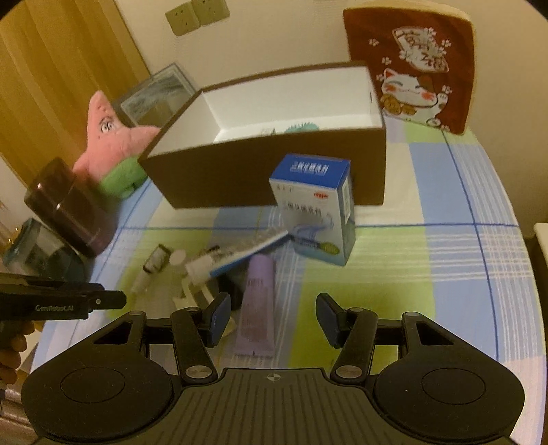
Please compute the straight-line distance between pixel (299, 23) and pixel (271, 307). [m] Reply in plain English.
=> The straight-line distance between pixel (299, 23) and pixel (271, 307) is 0.610 m.
closest to cam between pixel (113, 128) and pixel (271, 307)? Reply in plain English.
=> Comparing pixel (113, 128) and pixel (271, 307), the smaller distance from the camera belongs to pixel (271, 307).
How far off is pixel (260, 283) from whoever took this picture (m)? Reply in plain English.
=> Pixel (260, 283) has a depth from the camera of 0.269 m.
